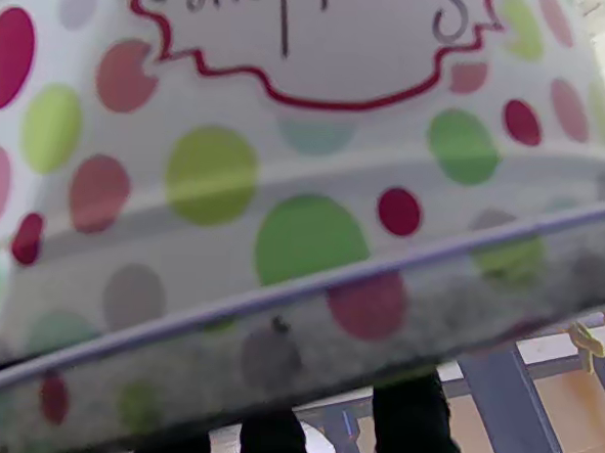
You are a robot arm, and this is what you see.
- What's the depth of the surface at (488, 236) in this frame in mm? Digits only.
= 62
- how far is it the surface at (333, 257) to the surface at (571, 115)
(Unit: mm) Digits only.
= 39
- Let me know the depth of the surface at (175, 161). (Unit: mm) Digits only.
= 61
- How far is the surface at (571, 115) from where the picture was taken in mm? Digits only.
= 73
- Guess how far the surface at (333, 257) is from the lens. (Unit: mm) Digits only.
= 58
